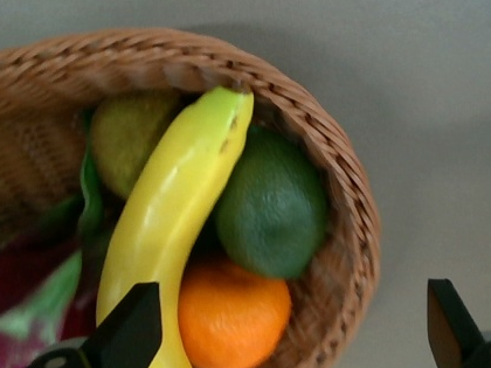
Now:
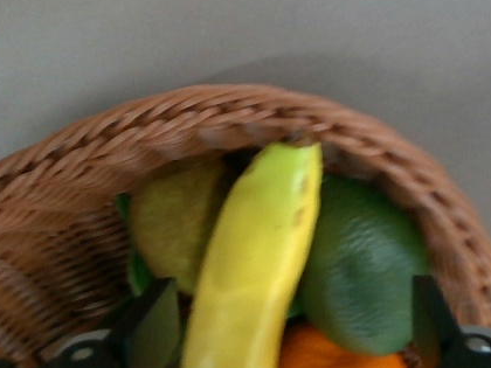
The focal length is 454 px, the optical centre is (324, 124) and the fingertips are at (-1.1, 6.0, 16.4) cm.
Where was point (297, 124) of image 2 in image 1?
[242, 76]
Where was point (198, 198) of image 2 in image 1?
[150, 119]
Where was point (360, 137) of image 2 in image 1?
[289, 98]
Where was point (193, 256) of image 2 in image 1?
[136, 167]
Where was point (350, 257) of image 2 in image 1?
[261, 191]
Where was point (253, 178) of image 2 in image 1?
[196, 107]
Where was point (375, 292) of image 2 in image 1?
[275, 224]
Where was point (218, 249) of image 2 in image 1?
[156, 158]
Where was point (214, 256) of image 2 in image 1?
[152, 163]
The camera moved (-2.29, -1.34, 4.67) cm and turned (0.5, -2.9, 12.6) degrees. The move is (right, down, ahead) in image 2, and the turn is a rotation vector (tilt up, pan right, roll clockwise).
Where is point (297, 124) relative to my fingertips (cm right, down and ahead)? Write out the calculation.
In image 1: (242, 76)
Lens distortion: small
Corrected for the turn = (242, 76) rotated by (-0.5, 2.9, -12.6) degrees = (257, 97)
Shift in x = 257 - 297 = -40 px
Pixels from centre = 257 - 324 = -67 px
Depth = (focal length · move right - pixels from centre · move ahead) / shift = (454 · (-2.29) - (-67) · 4.67) / (-40) = (-1039.66 - (-312.89)) / (-40) = -726.77 / (-40) = 18.2 cm
Right of the camera = (x - centre x) · depth / focal length = (297 - 324) · 18.2 / 454 = -1.1 cm
Down from the camera = (y - centre y) · depth / focal length = (124 - 124) · 18.2 / 454 = 0.0 cm
From the fingertips = (right, down, depth) - fingertips = (-1.1, 0.0, 18.2) - (-1.1, 6.0, 16.4) = (0.0, -6.0, 1.8) cm
Would closing now pinch that exact spot? no
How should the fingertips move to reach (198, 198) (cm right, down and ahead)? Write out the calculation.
In image 1: (150, 119)
Lens distortion: small
Corrected for the turn = (150, 119) rotated by (-0.5, 2.9, -12.6) degrees = (179, 158)
Shift in y = 158 - 198 = -40 px
Pixels from centre = 158 - 124 = 34 px
Depth = (focal length · move down - pixels from centre · move ahead) / shift = (454 · (-1.34) - 34 · 4.67) / (-40) = (-608.36 - 158.78) / (-40) = -767.14 / (-40) = 19.2 cm
Right of the camera = (x - centre x) · depth / focal length = (198 - 324) · 19.2 / 454 = -5.3 cm
Down from the camera = (y - centre y) · depth / focal length = (198 - 124) · 19.2 / 454 = 3.1 cm
From the fingertips = (right, down, depth) - fingertips = (-5.3, 3.1, 19.2) - (-1.1, 6.0, 16.4) = (-4.2, -2.9, 2.8) cm
Would closing now pinch that exact spot? no
